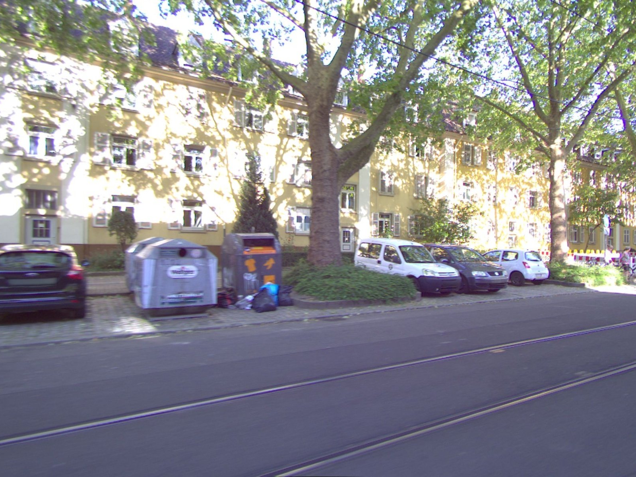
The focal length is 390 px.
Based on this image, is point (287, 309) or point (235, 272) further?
point (235, 272)

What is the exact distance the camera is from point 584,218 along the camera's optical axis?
119 feet

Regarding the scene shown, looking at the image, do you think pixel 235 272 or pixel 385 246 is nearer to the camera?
pixel 235 272

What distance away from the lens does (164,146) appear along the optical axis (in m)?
20.8

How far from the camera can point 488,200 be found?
33.5 metres

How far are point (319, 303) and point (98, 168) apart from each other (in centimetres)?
1521

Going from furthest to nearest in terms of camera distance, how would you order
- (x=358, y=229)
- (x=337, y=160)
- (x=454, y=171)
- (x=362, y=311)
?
(x=454, y=171) > (x=358, y=229) > (x=337, y=160) > (x=362, y=311)

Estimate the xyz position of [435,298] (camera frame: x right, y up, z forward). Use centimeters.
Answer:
(348, -171, 1155)

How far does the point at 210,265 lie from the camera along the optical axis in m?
8.47

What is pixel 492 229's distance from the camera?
111 feet

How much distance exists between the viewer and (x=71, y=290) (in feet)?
24.8

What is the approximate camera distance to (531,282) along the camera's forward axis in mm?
16223

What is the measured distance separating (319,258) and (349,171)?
11.7 feet

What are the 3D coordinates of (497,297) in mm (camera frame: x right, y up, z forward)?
(5664, -1791, 12323)

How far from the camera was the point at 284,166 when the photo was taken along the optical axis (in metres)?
24.3

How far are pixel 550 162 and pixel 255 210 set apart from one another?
14.7 m

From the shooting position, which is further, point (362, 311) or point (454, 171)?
point (454, 171)

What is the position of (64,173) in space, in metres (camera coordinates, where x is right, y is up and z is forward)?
(-11.83, 2.91, 18.34)

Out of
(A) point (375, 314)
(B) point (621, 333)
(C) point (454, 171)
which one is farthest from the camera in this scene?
(C) point (454, 171)

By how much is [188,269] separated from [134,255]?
136 centimetres

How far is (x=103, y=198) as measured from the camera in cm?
1927

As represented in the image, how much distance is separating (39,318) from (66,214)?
12586mm

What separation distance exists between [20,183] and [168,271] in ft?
46.8
